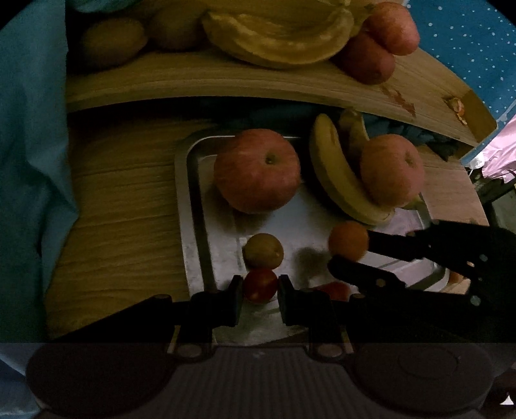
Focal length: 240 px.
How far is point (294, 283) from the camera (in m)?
0.191
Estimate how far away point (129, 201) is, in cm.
18.0
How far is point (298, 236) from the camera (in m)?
0.207
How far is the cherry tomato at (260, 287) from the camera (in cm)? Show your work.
True size ≈ 2.5 cm
Edges: (260, 268), (260, 304)
Apparent size = 304 - 268 = 36 px
Depth = focal length × true size / apparent size = 240 × 2.5 / 36 = 16.7 cm
